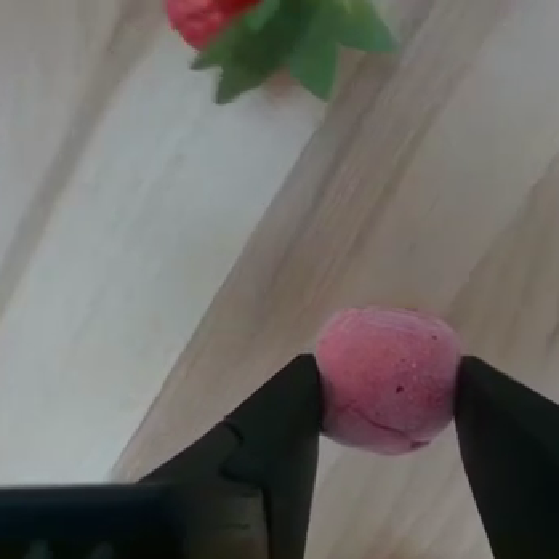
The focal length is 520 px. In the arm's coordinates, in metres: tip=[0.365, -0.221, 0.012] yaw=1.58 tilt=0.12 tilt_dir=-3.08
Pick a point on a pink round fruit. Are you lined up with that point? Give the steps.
Pink round fruit: pixel (386, 380)
Spot straight below the gripper: (393, 384)
Gap right in the image: about -0.003 m
Gap up in the image: about 0.005 m
Image right, in the arm's axes = (cos(yaw), sin(yaw)) = (cos(1.58), sin(1.58)) = (-0.009, 1.000)
Image up, in the arm's axes = (-sin(yaw), cos(yaw)) = (-1.000, -0.009)
Move = gap right * image right + gap up * image up = -0.003 * (-0.009, 1.000) + 0.005 * (-1.000, -0.009) = (-0.005, -0.003) m
Target = tip + move = (0.365, -0.221) + (-0.005, -0.003) = (0.360, -0.224) m
Distance to move = sqrt((-0.005)^2 + (-0.003)^2) = 0.006 m
Lined up (within 0.02 m)? 0.006 < 0.02, so yes
